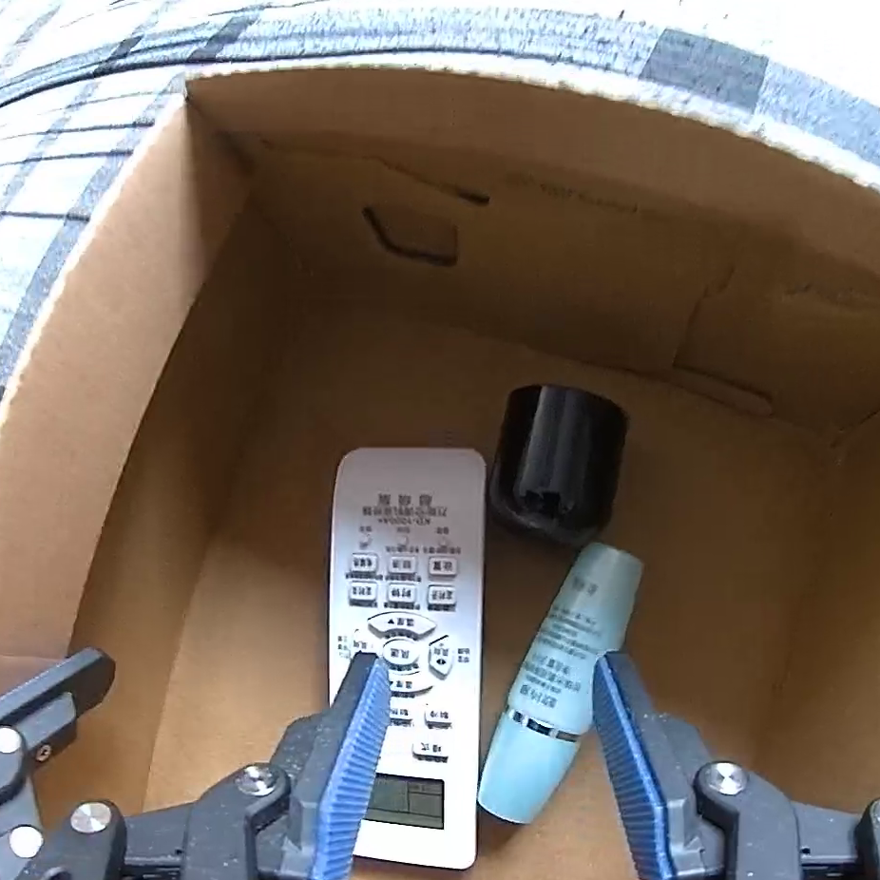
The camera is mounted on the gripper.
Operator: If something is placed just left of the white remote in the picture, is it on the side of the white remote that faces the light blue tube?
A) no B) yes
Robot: A
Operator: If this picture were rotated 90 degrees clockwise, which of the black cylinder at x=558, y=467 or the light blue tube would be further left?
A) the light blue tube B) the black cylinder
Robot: A
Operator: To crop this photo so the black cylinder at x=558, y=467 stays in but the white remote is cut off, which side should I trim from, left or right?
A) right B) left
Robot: B
